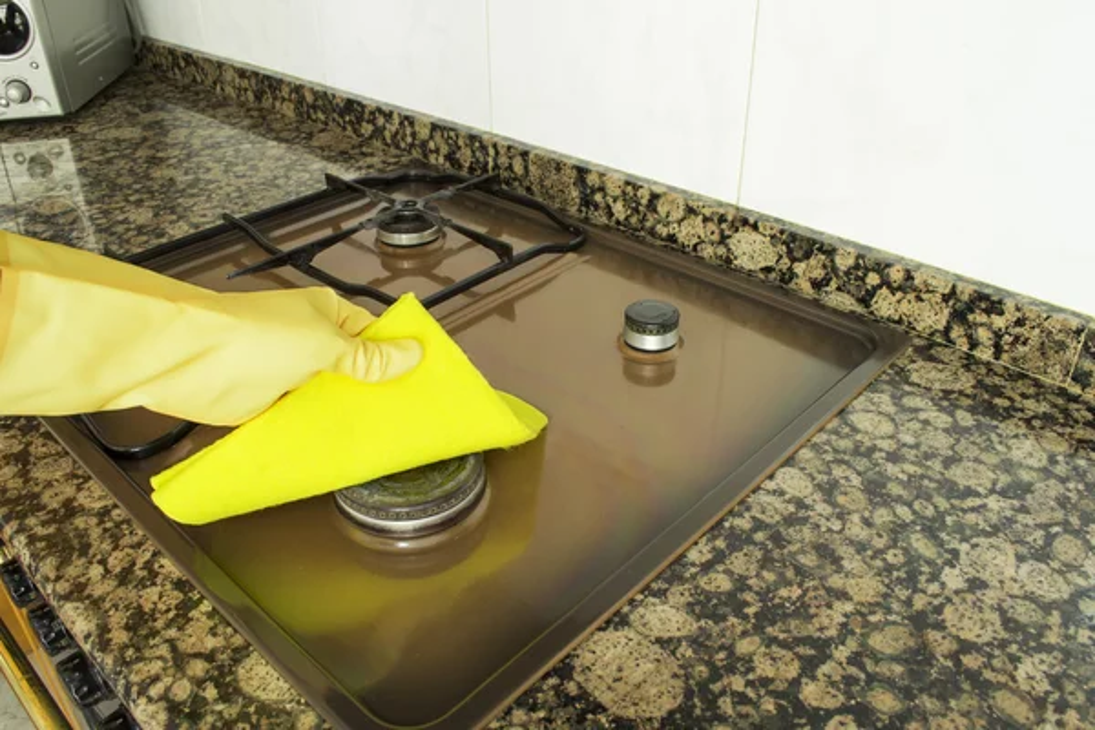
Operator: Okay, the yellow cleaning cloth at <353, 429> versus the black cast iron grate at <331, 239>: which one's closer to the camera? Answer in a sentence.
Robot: The nearer one is the yellow cleaning cloth.
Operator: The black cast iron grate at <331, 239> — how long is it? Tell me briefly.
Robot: 46.3cm, roughly.
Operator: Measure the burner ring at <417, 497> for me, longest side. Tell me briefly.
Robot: Approximately 9.4cm.
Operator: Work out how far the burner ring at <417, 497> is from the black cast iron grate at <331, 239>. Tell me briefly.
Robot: Somewhere around 37.6cm.
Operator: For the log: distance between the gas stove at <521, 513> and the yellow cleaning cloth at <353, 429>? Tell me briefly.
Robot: Approximately 12.3cm.
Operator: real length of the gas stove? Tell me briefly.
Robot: Probably 53.0cm.
